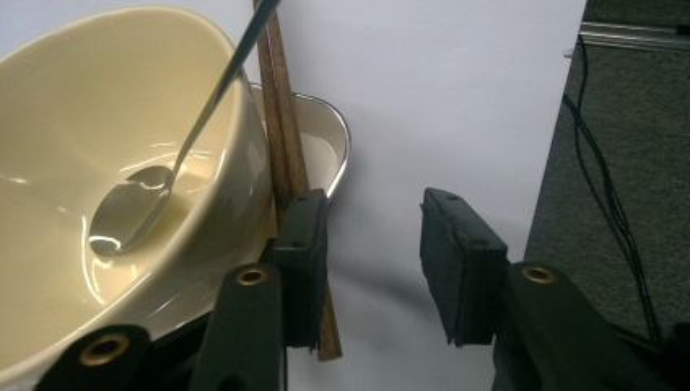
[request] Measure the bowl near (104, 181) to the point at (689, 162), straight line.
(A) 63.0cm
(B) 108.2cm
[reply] B
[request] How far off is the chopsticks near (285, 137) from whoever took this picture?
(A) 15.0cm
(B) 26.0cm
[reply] A
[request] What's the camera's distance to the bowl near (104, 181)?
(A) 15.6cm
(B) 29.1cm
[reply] A
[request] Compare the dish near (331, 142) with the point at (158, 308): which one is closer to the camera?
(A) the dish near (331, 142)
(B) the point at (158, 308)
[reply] B
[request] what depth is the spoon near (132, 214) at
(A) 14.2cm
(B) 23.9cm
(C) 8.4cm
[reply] A
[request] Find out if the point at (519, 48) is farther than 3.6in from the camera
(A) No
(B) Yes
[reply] B
